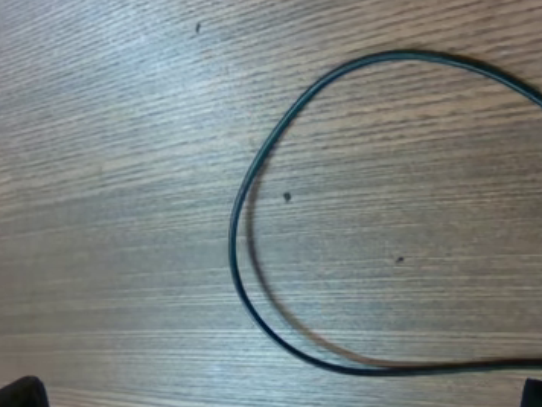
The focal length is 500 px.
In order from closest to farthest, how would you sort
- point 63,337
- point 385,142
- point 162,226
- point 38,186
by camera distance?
point 385,142, point 162,226, point 38,186, point 63,337

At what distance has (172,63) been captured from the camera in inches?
8.56

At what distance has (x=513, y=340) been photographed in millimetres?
190

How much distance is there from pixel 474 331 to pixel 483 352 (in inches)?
0.41

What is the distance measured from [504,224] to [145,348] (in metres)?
0.20

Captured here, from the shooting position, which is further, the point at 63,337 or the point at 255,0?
the point at 63,337

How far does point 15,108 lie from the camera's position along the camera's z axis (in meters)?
0.26

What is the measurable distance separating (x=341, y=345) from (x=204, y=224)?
85 mm

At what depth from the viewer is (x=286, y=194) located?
213 millimetres

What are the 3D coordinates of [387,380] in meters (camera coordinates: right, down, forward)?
(0.053, 0.080, 0.219)

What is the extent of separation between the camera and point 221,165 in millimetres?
222

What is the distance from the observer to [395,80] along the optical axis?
0.18 m

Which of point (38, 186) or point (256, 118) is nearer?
point (256, 118)

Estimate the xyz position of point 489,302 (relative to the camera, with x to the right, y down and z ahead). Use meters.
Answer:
(0.087, 0.039, 0.190)

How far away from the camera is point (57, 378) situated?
0.32 metres

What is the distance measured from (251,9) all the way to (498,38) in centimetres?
9.2

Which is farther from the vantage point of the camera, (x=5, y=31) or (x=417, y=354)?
(x=5, y=31)

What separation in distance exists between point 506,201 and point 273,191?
0.09m

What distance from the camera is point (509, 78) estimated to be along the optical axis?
6.50 inches

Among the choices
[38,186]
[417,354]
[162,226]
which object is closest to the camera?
[417,354]

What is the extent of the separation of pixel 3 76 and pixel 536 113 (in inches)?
9.78

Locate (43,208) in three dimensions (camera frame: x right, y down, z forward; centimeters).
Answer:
(-12.5, 0.3, 27.7)

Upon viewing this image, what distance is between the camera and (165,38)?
8.49 inches
